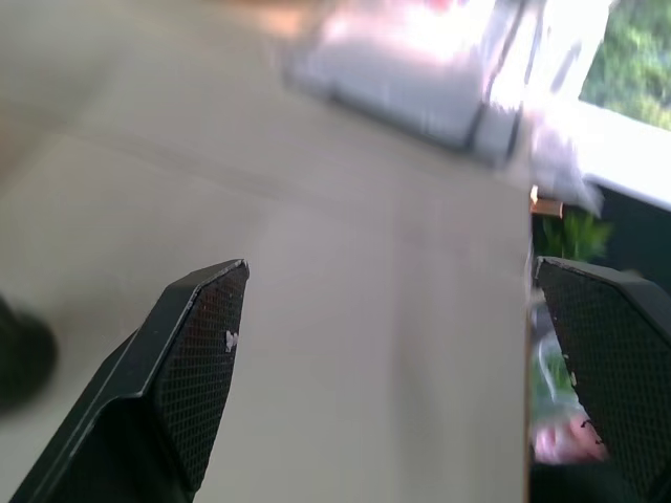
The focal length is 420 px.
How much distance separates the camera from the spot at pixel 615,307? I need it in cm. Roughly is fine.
7 centimeters

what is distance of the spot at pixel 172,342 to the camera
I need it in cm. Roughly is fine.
6 centimeters

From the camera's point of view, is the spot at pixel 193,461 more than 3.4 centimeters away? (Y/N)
Y

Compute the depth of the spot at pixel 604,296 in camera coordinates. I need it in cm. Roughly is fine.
8 centimeters

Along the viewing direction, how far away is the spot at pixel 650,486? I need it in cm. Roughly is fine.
6 centimeters

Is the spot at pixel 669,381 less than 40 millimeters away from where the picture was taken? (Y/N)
N

